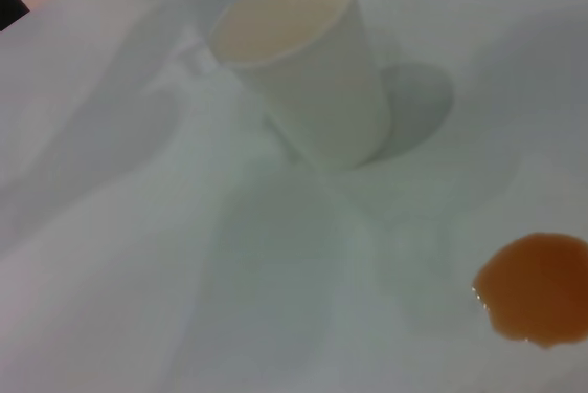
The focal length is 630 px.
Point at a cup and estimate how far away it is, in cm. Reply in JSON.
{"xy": [285, 66], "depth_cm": 27.4}
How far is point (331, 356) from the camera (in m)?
0.269
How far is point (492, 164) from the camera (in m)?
0.297
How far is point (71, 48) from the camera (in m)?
0.569
